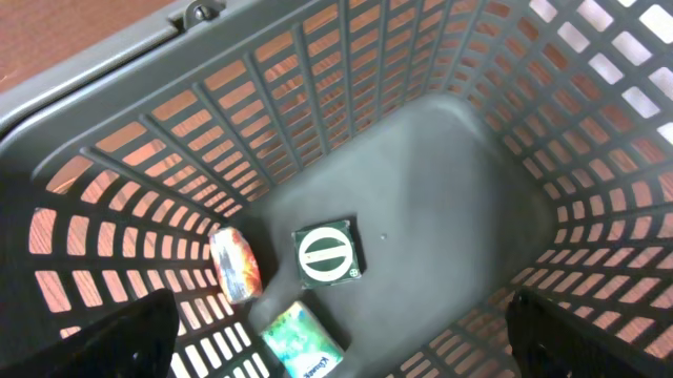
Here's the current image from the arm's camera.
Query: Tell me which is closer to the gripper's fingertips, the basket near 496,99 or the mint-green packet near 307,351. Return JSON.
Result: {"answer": "mint-green packet"}
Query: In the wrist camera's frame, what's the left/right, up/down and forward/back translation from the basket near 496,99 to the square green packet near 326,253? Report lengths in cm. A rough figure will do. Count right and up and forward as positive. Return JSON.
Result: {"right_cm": -19, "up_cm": -17, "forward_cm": -2}
